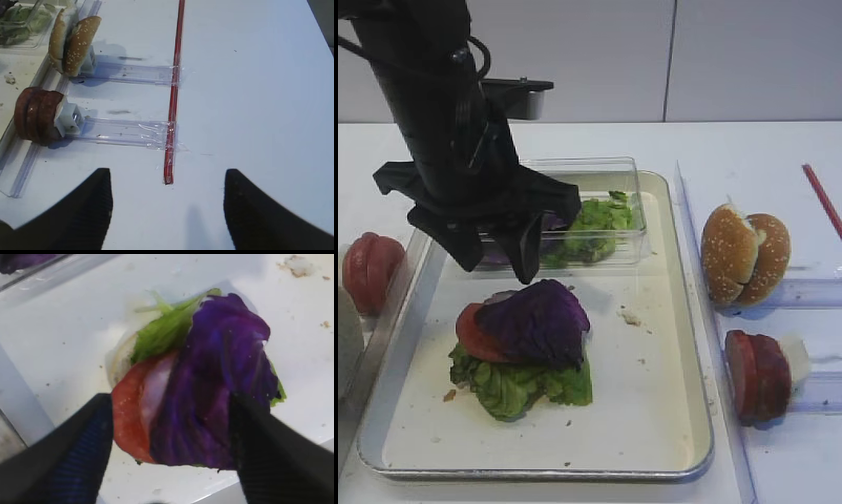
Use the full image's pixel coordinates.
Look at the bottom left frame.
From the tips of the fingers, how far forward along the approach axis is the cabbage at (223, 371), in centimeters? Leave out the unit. 2.8
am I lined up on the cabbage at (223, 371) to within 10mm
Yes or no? No.
